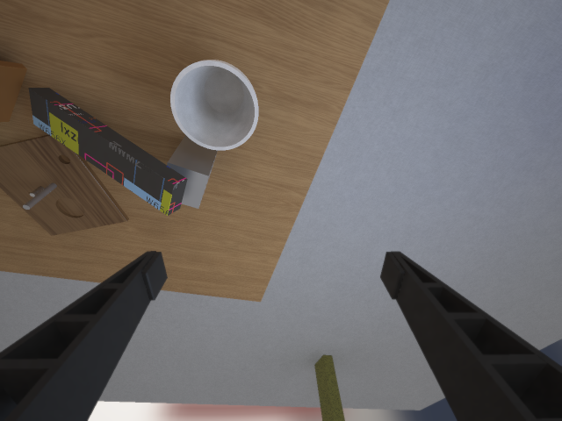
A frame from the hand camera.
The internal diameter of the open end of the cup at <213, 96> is 9.0 centimetres.
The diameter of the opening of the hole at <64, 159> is 1.6 centimetres.
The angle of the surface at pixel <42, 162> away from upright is 90°.
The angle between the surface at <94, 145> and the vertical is 63°.
